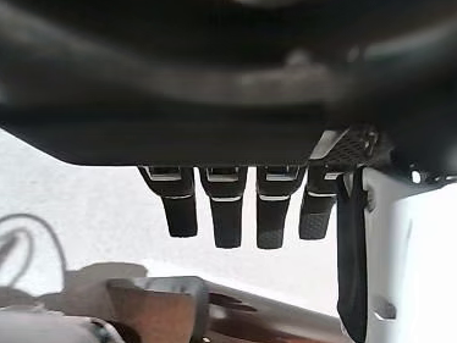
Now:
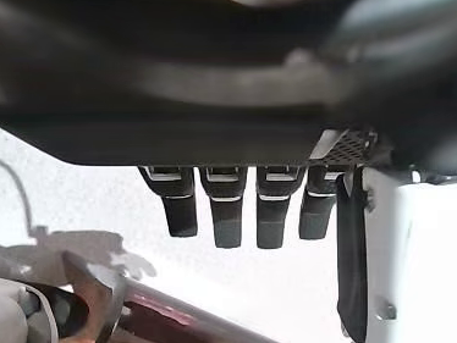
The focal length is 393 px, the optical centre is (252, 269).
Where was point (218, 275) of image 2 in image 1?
[258, 279]
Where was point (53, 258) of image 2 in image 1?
[97, 289]
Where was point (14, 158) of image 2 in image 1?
[43, 199]
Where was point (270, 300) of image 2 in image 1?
[315, 296]
